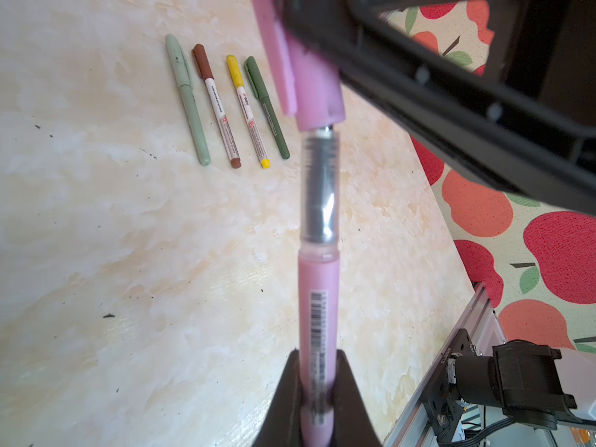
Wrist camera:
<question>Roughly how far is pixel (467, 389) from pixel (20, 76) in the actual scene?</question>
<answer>59.0 cm</answer>
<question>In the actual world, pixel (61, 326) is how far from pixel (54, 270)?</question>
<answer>3.4 cm</answer>
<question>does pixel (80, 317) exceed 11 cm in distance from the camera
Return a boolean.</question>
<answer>True</answer>
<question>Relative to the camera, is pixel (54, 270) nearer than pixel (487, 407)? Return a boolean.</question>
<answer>True</answer>
